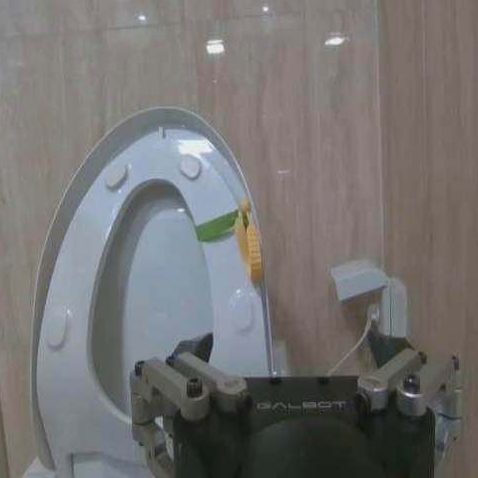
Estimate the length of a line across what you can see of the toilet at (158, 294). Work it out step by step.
Actual span ≈ 36.3 cm
Edges: (36, 289), (265, 300)
Span in the image = sqrt((265 - 36)^2 + (300 - 289)^2) = 229 px
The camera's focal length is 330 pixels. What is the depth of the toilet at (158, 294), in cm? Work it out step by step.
Depth = focal length * actual span / span in the image = 330 * 36.3 / 229 = 52.3 cm
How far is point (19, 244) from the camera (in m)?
0.806
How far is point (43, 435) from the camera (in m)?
0.506
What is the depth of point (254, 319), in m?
0.476
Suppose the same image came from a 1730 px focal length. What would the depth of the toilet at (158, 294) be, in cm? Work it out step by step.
Depth = focal length * actual span / span in the image = 1730 * 36.3 / 229 = 274.2 cm
